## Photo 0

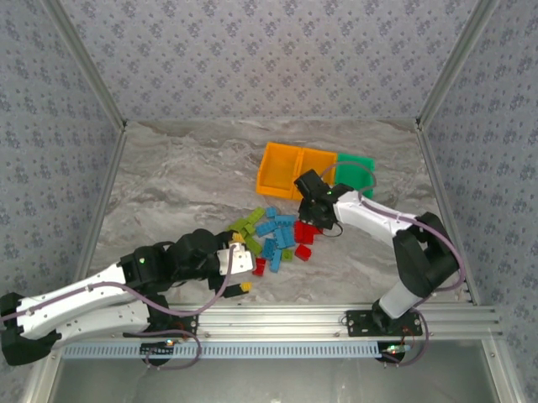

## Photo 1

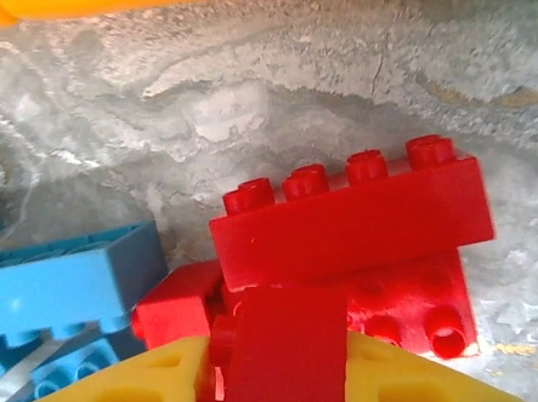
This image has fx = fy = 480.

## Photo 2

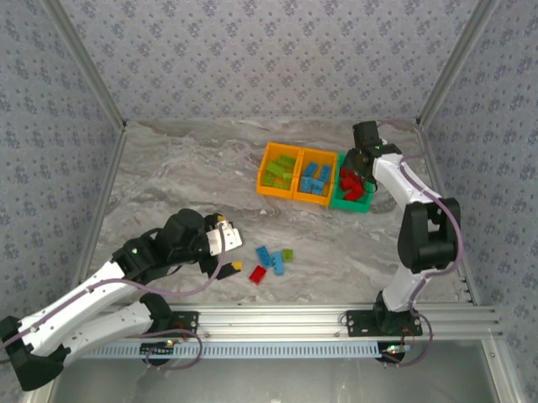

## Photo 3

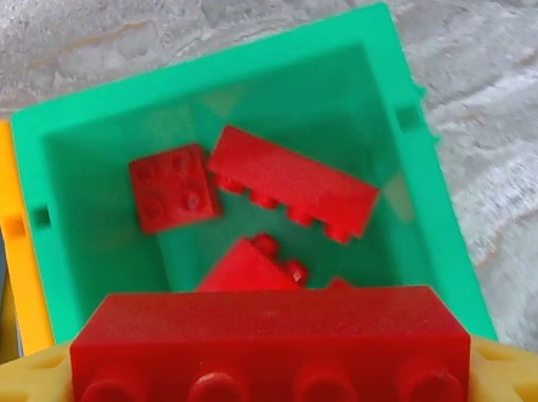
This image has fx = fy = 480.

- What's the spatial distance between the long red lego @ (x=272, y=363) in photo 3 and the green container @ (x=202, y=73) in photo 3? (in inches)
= 3.8
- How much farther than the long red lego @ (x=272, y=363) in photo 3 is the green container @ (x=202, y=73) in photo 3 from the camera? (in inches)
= 2.8
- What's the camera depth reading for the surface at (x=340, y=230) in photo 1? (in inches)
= 4.4
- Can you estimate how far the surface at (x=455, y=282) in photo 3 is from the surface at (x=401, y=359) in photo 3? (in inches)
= 2.6
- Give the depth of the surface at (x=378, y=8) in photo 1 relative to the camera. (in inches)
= 5.0
